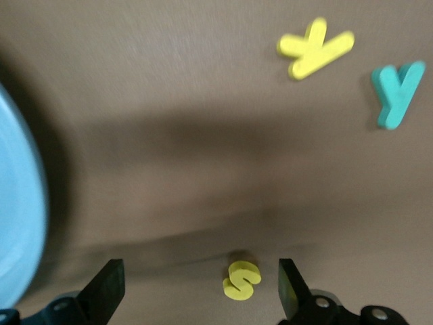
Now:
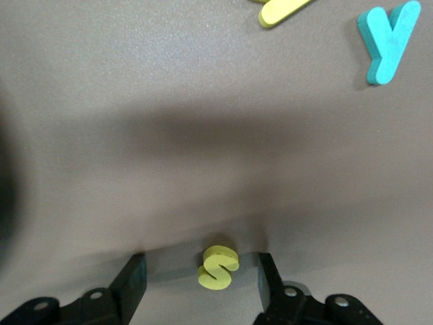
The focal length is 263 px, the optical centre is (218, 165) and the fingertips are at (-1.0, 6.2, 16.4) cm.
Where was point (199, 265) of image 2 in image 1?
[225, 277]
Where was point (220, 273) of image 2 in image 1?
[243, 285]
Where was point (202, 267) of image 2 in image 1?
[228, 280]
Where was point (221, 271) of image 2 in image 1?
[245, 283]
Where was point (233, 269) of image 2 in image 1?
[255, 282]
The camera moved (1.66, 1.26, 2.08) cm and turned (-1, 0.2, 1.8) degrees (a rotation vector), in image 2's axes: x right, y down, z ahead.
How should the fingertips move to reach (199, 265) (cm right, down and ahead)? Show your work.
Match in image 1: (225, 277)
Lens distortion: small
Without the rotation = (225, 277) rotated by (1, -0.2, -1.8) degrees = (227, 271)
Parallax in x = 227 - 199 = 28 px
Pixels from centre = 227 - 218 = 9 px
Depth = (focal length * move right - pixels from centre * move ahead) / parallax = (263 * 1.66 - 9 * 2.08) / 28 = (436.58 - 18.72) / 28 = 417.86 / 28 = 14.9 cm
Right of the camera = (x - centre x) * depth / focal length = (199 - 218) * 14.9 / 263 = -1.1 cm
Down from the camera = (y - centre y) * depth / focal length = (265 - 165) * 14.9 / 263 = 5.7 cm
Offset = (right, down, depth) - fingertips = (-1.1, 5.7, 14.9) - (-1.0, 6.2, 16.4) = (-0.1, -0.5, -1.5) cm
Is that point where the fingertips would close? yes
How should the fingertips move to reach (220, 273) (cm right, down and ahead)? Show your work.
Match in image 1: (243, 285)
Lens distortion: small
Without the rotation = (243, 285) rotated by (1, -0.2, -1.8) degrees = (246, 279)
Parallax in x = 246 - 220 = 26 px
Pixels from centre = 246 - 218 = 28 px
Depth = (focal length * move right - pixels from centre * move ahead) / parallax = (263 * 1.66 - 28 * 2.08) / 26 = (436.58 - 58.24) / 26 = 378.34 / 26 = 14.6 cm
Right of the camera = (x - centre x) * depth / focal length = (220 - 218) * 14.6 / 263 = 0.1 cm
Down from the camera = (y - centre y) * depth / focal length = (273 - 165) * 14.6 / 263 = 6.0 cm
Offset = (right, down, depth) - fingertips = (0.1, 6.0, 14.6) - (-1.0, 6.2, 16.4) = (1.1, -0.2, -1.8) cm
Is that point where the fingertips would close? yes
